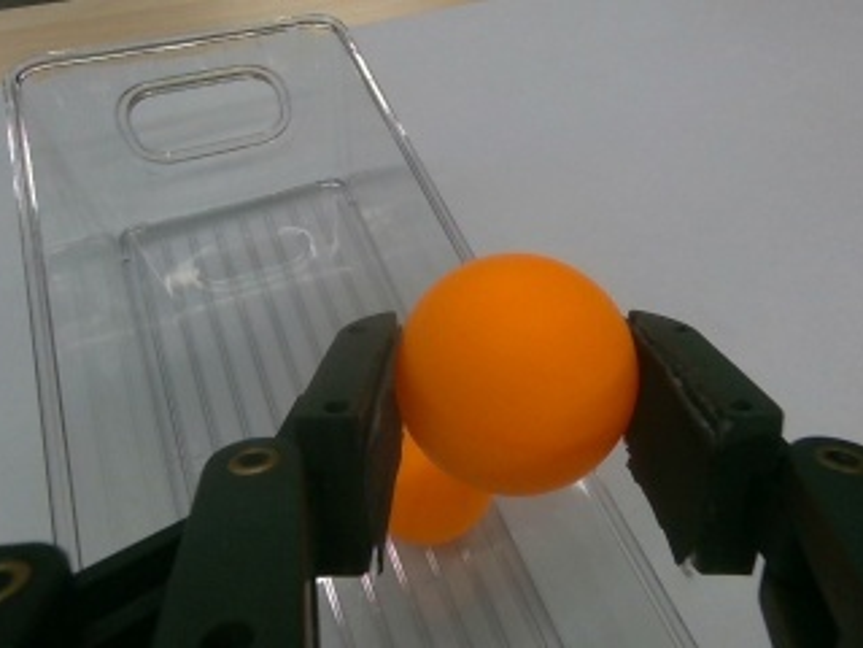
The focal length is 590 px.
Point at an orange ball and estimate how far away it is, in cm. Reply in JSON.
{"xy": [516, 365], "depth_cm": 7.0}
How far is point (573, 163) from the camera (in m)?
0.275
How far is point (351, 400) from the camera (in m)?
0.074
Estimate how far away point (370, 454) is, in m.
0.075
